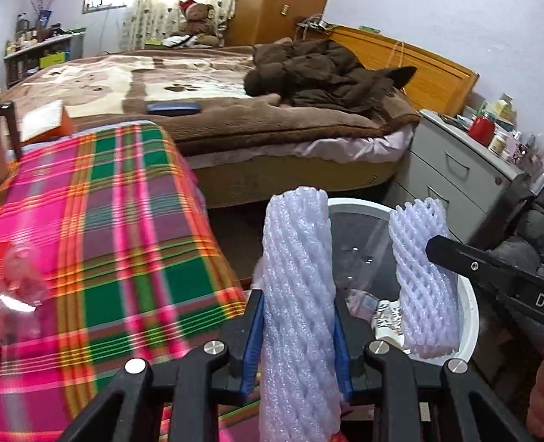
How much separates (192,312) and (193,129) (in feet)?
1.513

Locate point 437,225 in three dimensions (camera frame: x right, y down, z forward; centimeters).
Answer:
(11.4, 0.2, 15.7)

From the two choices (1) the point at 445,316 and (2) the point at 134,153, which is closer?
(1) the point at 445,316

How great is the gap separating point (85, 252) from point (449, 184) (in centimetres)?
92.3

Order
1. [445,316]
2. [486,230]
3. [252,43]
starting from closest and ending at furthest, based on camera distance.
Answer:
[445,316] → [486,230] → [252,43]

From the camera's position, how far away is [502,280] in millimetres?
86

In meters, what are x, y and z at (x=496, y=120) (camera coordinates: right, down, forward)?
(0.894, -0.424, 0.728)

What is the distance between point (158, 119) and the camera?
1.780 feet

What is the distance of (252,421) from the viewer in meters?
0.129

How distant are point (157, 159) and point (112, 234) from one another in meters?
0.137

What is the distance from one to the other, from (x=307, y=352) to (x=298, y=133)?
25.24 inches

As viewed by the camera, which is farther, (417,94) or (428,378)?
(417,94)

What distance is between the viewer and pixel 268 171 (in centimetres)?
68.1

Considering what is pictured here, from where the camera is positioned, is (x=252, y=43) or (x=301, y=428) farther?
(x=252, y=43)

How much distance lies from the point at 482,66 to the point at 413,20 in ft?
1.679

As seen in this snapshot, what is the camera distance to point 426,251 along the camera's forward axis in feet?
0.495

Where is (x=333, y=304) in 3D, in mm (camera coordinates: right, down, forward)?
(23, 32, 97)

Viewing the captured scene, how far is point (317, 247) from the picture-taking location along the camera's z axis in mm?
101

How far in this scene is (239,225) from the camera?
0.888 meters

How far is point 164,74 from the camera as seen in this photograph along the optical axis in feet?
3.085

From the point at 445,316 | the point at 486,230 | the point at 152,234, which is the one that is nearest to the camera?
the point at 445,316

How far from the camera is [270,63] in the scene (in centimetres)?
78.7

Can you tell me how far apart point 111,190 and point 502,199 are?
2.506 feet
